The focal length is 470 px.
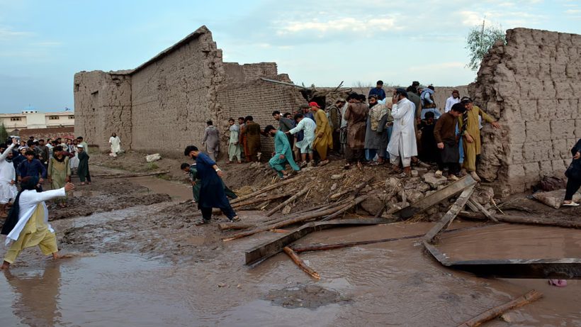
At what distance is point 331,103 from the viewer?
12.1 m

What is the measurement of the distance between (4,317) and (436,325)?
4053mm

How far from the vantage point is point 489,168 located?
820 cm

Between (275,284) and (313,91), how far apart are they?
7.90 m

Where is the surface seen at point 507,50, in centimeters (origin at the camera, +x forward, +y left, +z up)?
(816, -376, 196)

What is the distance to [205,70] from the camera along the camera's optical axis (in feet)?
48.9

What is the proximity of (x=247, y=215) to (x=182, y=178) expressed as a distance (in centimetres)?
684

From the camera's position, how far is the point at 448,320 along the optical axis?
13.2ft

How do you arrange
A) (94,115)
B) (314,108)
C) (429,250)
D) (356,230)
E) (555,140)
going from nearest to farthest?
(429,250)
(356,230)
(555,140)
(314,108)
(94,115)

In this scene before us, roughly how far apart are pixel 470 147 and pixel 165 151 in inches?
538

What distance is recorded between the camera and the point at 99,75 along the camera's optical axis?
958 inches

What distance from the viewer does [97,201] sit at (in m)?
11.5

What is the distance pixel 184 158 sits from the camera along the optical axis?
1683cm

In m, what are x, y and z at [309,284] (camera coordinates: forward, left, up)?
(5.08, -0.21, -1.30)

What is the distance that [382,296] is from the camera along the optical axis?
15.2 feet

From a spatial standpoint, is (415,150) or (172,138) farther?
(172,138)

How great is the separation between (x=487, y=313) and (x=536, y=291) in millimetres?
816

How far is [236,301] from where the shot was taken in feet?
15.6

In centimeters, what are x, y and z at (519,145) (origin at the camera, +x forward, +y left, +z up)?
(820, -399, 32)

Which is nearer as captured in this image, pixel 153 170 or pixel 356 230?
pixel 356 230

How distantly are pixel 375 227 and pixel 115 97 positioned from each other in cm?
1953

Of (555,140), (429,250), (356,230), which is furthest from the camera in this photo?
(555,140)

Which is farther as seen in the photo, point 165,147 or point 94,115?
point 94,115
